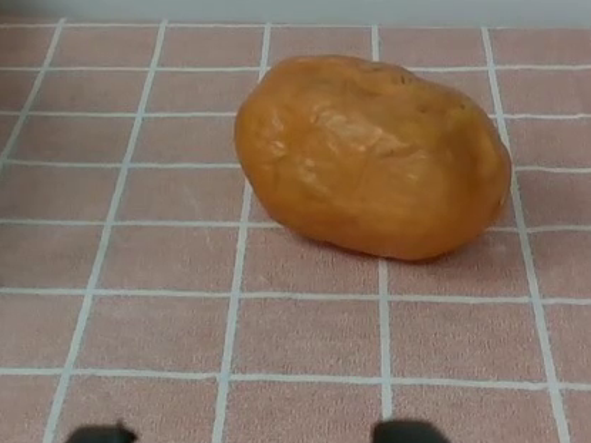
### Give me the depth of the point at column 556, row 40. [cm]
approximately 46 centimetres

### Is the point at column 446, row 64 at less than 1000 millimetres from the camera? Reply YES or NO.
YES

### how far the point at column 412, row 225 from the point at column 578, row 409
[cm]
approximately 6 centimetres

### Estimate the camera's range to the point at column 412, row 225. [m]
approximately 0.34 metres

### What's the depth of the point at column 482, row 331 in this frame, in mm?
approximately 331 millimetres

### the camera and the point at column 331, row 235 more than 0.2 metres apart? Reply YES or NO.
YES

